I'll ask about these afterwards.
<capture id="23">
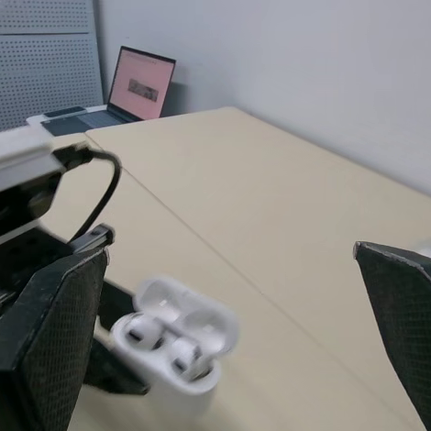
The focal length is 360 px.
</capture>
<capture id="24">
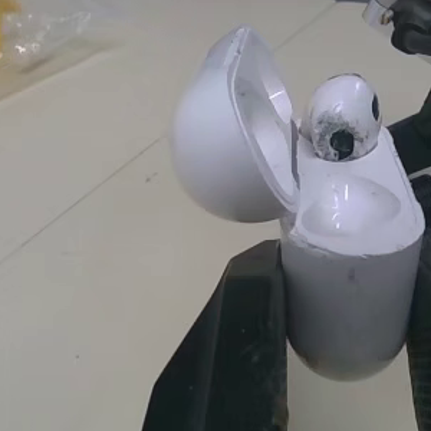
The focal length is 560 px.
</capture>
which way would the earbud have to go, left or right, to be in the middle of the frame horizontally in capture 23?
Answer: Right
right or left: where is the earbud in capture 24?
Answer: Right
